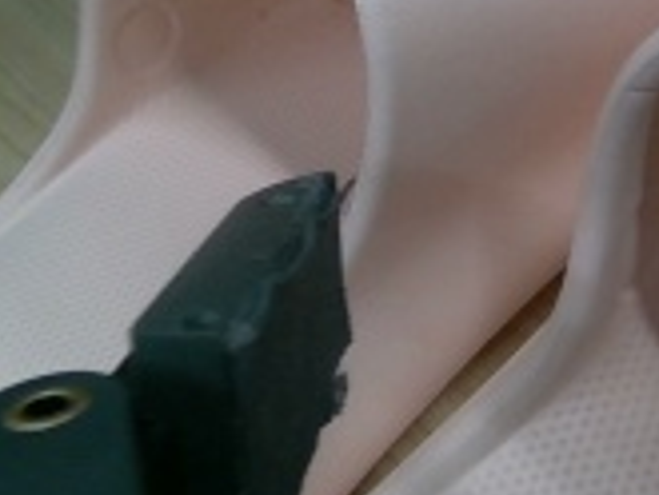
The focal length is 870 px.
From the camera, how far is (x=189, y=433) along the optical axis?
73mm

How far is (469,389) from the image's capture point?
16.1cm

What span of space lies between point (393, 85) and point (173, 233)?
0.246 feet

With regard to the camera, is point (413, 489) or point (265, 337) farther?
point (413, 489)

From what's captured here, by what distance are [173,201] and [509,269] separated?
0.068m

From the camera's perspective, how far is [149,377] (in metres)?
0.073

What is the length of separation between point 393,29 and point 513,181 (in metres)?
0.042

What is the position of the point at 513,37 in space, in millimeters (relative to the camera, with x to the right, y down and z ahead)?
(26, -30, 121)

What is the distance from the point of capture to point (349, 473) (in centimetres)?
15.4

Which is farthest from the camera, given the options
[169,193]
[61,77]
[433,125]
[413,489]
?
[61,77]

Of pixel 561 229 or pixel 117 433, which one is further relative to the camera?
pixel 561 229

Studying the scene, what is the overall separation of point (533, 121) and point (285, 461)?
7.3cm

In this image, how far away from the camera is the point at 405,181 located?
127 mm

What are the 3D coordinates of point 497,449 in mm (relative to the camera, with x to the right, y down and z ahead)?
(28, 34, 146)

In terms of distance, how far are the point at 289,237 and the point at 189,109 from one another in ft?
0.355

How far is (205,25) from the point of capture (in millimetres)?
183

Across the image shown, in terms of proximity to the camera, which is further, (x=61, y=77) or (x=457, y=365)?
(x=61, y=77)

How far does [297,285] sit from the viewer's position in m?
0.083

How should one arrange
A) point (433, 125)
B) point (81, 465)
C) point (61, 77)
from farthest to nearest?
point (61, 77)
point (433, 125)
point (81, 465)

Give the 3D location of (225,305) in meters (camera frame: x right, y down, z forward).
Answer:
(-0.008, 0.005, 0.075)

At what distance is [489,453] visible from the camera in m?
0.146

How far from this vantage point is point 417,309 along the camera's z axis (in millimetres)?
146

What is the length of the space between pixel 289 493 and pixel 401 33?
2.26 inches
